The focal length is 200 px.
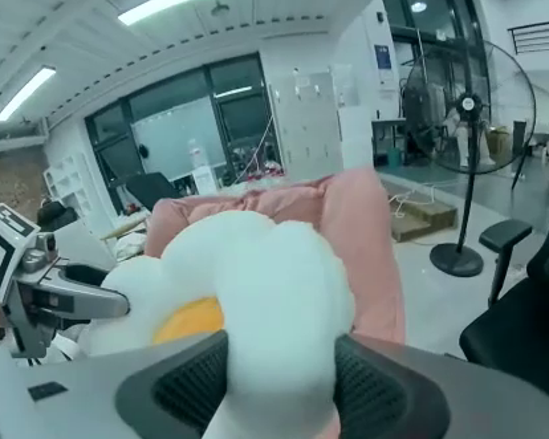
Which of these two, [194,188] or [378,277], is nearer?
[378,277]

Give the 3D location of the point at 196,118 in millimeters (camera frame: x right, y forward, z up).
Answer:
(-1410, 3393, 1858)

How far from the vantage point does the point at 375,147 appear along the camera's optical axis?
3262 mm

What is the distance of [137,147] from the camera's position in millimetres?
3453

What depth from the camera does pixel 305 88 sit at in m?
2.676

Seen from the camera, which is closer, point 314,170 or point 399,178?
point 399,178

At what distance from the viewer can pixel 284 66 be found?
2946 mm

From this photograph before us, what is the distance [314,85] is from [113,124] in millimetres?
3815

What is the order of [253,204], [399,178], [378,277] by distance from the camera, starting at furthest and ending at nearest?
[399,178] > [253,204] > [378,277]

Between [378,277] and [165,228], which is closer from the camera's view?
[378,277]

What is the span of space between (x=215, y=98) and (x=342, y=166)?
8.268ft

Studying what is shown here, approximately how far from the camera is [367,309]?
0.916ft

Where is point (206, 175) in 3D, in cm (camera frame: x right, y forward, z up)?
(-109.6, 313.8, 71.4)

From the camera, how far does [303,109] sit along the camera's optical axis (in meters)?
2.781

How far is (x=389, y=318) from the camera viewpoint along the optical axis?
250mm

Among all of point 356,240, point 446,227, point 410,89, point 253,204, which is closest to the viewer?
point 356,240

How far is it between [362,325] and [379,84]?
4185mm

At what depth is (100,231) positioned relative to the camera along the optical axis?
3315 millimetres

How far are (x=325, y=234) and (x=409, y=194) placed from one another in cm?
210.5

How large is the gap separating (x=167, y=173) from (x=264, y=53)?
275.7 cm

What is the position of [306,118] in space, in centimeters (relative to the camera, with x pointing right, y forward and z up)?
(47.3, 283.3, 150.7)

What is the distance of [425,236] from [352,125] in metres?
2.102

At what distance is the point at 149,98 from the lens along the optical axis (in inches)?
125.20
